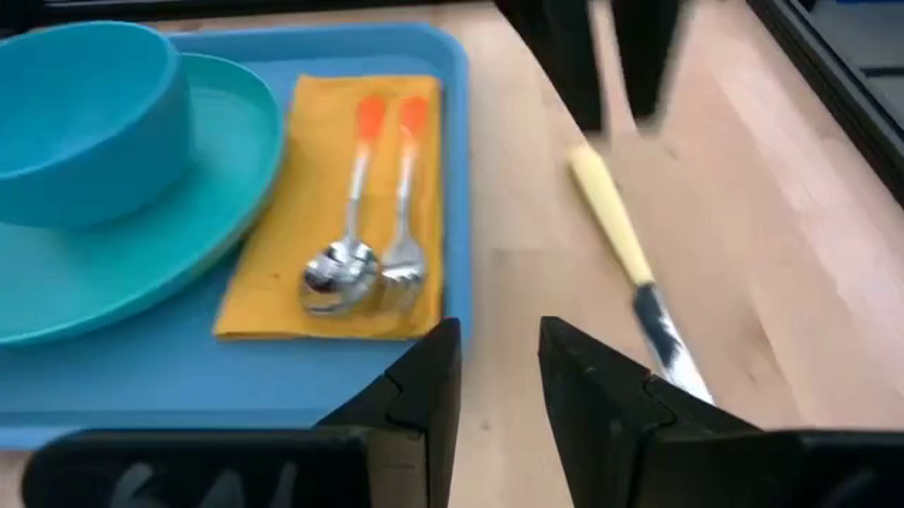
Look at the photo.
Prompt: State the lateral offset of the spoon at (341, 273) with respect to the gripper tips. (in centimeters)
Response: 7 centimeters to the left

Prompt: Teleop here — fingers closer to the blue bowl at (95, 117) or the yellow napkin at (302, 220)?
Response: the yellow napkin

Prompt: From the jaws, how far left or right is the turquoise plate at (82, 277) (centimeters)?
Response: 24 centimeters to the left

Prompt: In the direction the gripper is pointing, how far off is the spoon at (341, 273) (centimeters)?
Response: roughly 13 centimeters

Prompt: My fingers vs the fork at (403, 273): how far apart, left to right (centimeters)?
Response: 4 centimeters to the left

